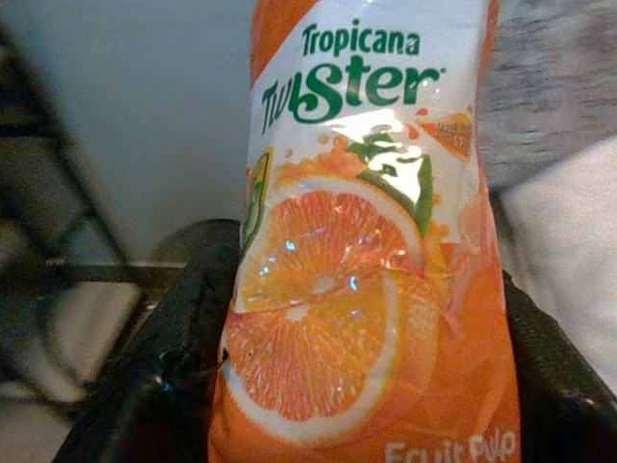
How far is the surface at (330, 24) from me, looking through this camera?

6.9 centimeters.

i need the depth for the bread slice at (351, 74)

I'd need a view that shows the bread slice, and this one doesn't.

